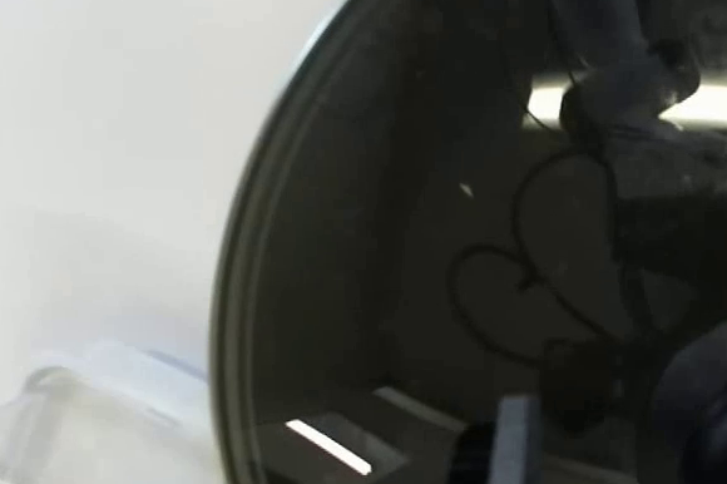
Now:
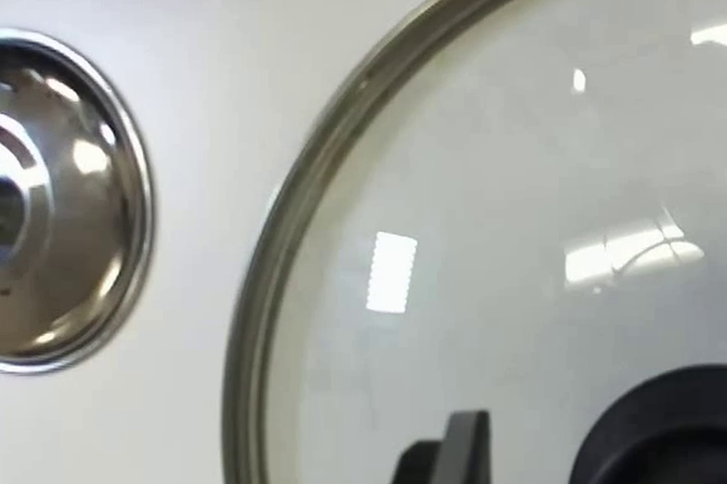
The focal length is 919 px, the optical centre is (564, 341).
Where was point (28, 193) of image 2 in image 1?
out of view
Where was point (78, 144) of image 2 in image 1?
out of view
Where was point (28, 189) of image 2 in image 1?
out of view
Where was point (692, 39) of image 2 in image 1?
out of view
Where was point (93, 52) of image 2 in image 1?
out of view
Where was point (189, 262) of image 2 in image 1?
out of view
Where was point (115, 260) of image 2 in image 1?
out of view
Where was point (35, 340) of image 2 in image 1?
out of view
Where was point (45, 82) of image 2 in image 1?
out of view
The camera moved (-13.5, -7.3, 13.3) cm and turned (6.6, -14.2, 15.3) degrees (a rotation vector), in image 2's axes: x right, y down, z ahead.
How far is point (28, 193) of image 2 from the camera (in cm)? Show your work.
In image 1: out of view, so can't triangulate
Estimated depth: about 25.9 cm
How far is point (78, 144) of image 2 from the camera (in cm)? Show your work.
In image 1: out of view, so can't triangulate
Estimated depth: about 25.5 cm
